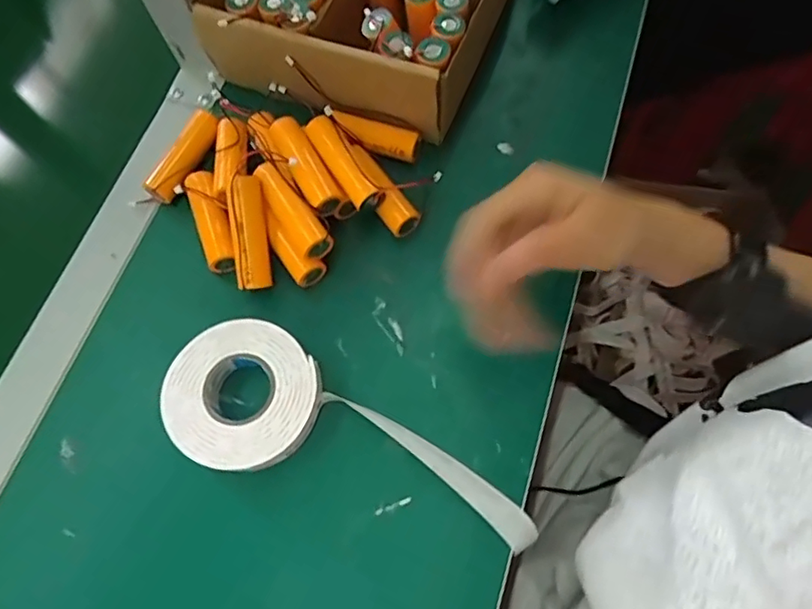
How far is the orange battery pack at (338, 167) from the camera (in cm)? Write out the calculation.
Endpoints: (314, 118), (372, 204)
Actual size ≈ 7.0 cm
Apparent size = √((372 − 314)² + (204 − 118)²) = 104 px
Focal length ≈ 550 px
Depth = focal length × actual size / apparent size = 550 × 7.0 / 104 = 37.0 cm
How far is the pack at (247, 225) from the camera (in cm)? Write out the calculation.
Endpoints: (241, 174), (256, 290)
Actual size ≈ 7.5 cm
Apparent size = √((256 − 241)² + (290 − 174)²) = 117 px
Depth = focal length × actual size / apparent size = 550 × 7.5 / 117 = 35.3 cm
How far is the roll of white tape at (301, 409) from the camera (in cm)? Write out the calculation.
Endpoints: (161, 418), (532, 520)
Actual size ≈ 22.7 cm
Apparent size = √((532 − 161)² + (520 − 418)²) = 385 px
Depth = focal length × actual size / apparent size = 550 × 22.7 / 385 = 32.4 cm
